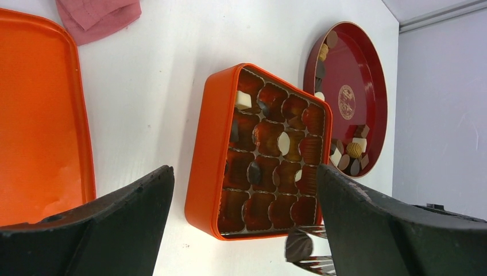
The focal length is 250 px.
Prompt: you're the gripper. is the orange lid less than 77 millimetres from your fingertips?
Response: No.

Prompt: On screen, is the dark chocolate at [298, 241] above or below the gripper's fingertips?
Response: Below.

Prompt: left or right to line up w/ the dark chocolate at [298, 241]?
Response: right

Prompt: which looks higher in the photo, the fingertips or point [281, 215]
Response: The fingertips.

